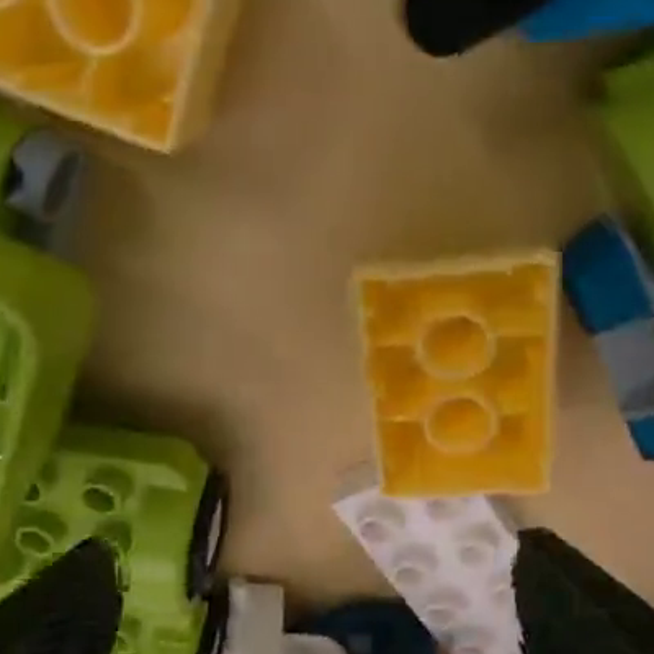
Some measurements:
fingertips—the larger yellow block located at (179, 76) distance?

roughly 0.078 meters

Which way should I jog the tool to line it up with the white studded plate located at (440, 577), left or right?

right

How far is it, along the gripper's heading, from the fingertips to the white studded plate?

roughly 0.045 meters

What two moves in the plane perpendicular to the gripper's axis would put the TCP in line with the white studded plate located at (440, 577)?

right 0.030 meters, down 0.050 meters

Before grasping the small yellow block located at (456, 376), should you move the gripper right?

yep

